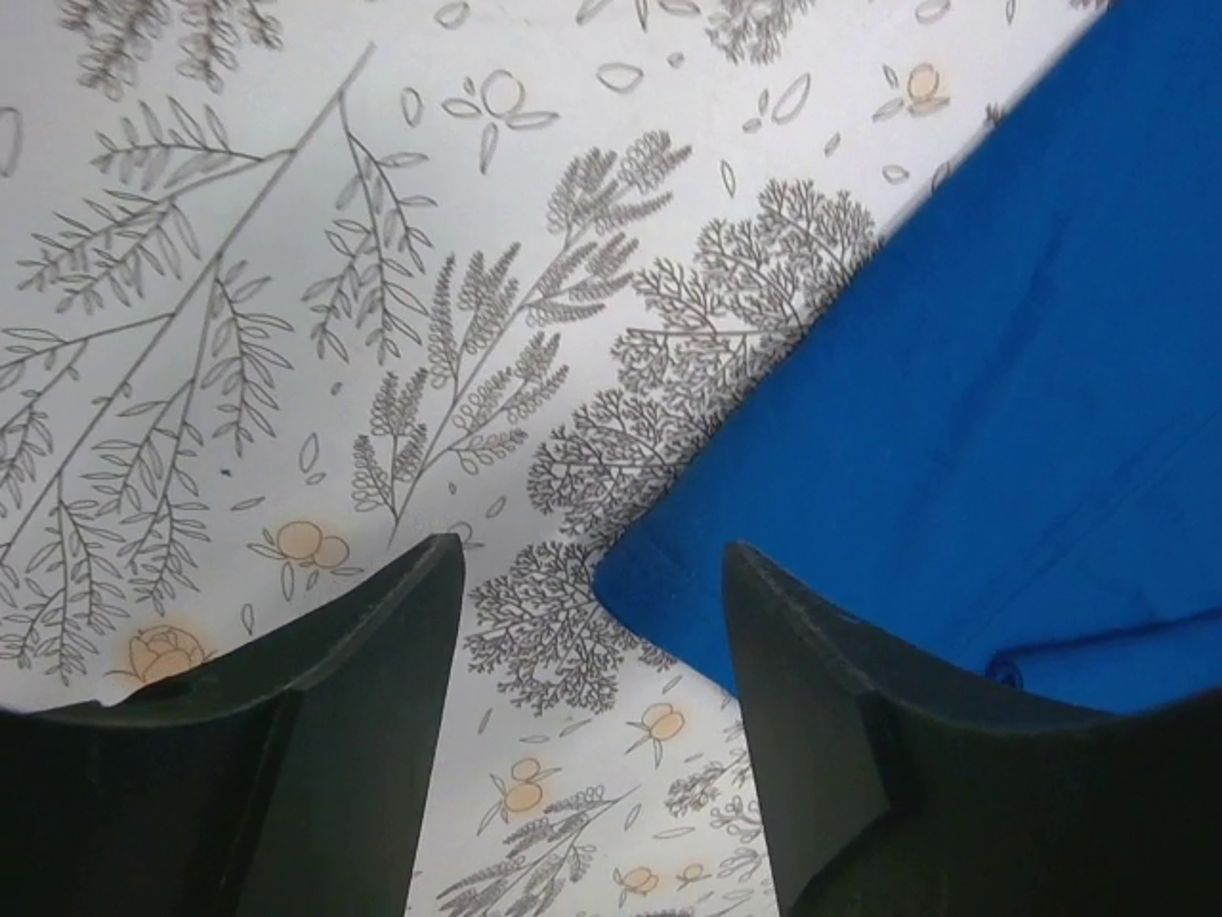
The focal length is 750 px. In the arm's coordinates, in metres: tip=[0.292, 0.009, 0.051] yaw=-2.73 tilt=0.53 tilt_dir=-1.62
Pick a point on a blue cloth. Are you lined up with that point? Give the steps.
Blue cloth: at (982, 457)
Going straight down, the gripper lands at: (552, 481)
Error right in the image ≈ 0.122 m
Error up in the image ≈ -0.004 m
Image right, in the arm's axes = (cos(yaw), sin(yaw)) = (cos(-2.73), sin(-2.73)) = (-0.916, -0.400)
Image up, in the arm's axes = (-sin(yaw), cos(yaw)) = (0.400, -0.916)
Move = error right × image right + error up × image up = 0.122 × (-0.916, -0.400) + (-0.004) × (0.400, -0.916) = (-0.113, -0.045) m
Target = tip + move = (0.292, 0.009) + (-0.113, -0.045) = (0.179, -0.036) m
Length of the move = √((-0.113)² + (-0.045)²) = 0.122 m
Lined up (within 0.02 m)? 0.122 ≥ 0.02, so no
